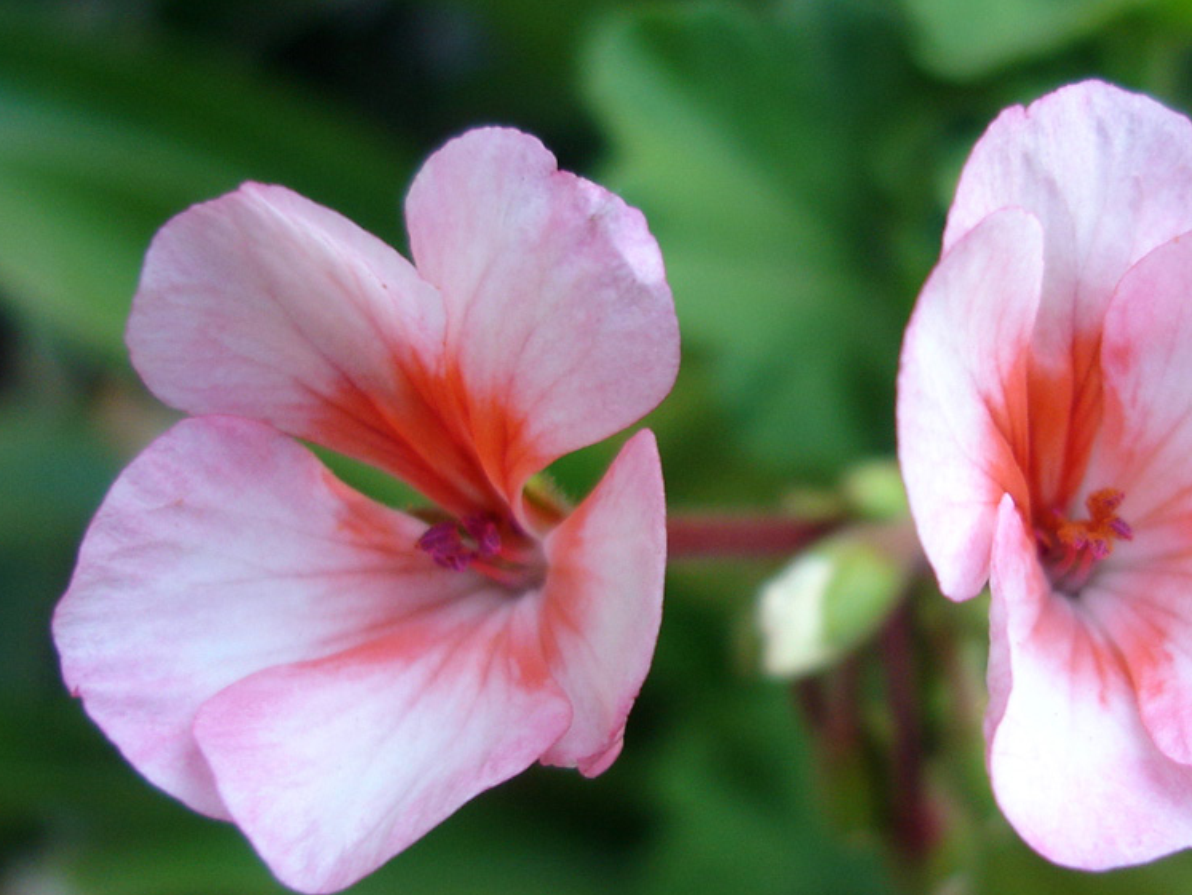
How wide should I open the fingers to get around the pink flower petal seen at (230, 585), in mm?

14

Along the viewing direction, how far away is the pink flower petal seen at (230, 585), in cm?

12.2

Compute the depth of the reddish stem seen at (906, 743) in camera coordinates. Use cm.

14.9

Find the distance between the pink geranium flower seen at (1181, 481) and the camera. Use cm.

12.6

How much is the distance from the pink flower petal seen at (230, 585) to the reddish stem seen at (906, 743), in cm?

5.0

